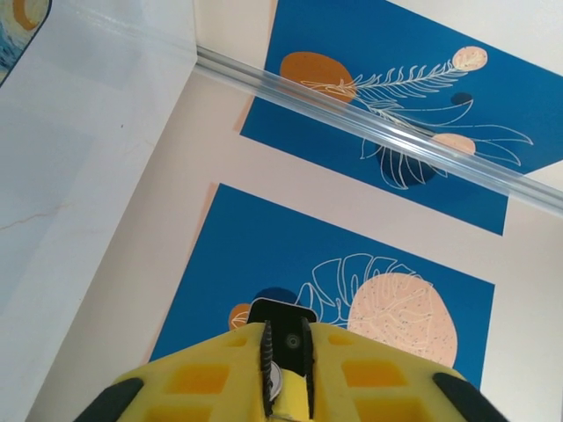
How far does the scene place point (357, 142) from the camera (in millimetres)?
764

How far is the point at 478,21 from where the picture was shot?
0.471 metres

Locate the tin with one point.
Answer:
[13,22]

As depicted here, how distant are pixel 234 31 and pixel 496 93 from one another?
47.3 cm

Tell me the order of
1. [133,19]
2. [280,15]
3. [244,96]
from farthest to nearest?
[244,96] → [280,15] → [133,19]

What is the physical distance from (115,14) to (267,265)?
459 mm

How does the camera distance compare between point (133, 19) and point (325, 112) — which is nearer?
point (133, 19)

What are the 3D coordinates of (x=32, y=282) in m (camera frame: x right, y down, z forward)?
(-0.275, 0.080, 0.379)

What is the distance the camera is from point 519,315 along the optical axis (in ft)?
2.425

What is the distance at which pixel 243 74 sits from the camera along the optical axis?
728 millimetres

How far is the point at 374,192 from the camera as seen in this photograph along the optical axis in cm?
74.2

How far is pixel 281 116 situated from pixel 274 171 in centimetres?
12.8

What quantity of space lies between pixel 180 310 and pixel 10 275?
12.31 inches

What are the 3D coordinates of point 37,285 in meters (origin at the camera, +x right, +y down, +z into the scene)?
(-0.278, 0.085, 0.389)

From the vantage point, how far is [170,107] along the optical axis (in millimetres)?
625

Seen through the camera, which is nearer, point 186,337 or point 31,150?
point 31,150

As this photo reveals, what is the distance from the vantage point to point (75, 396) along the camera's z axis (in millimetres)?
550

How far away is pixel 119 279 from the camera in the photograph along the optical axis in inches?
23.65
